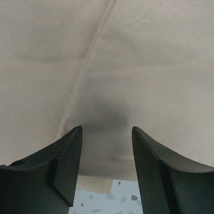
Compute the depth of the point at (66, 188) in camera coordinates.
3.7 in.
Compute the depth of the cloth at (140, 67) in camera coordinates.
5.7 in.
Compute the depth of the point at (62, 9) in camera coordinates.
5.2 in.
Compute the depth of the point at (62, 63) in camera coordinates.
5.9 in.
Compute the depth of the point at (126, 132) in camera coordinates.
6.7 in.
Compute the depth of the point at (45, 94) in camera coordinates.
6.3 in.
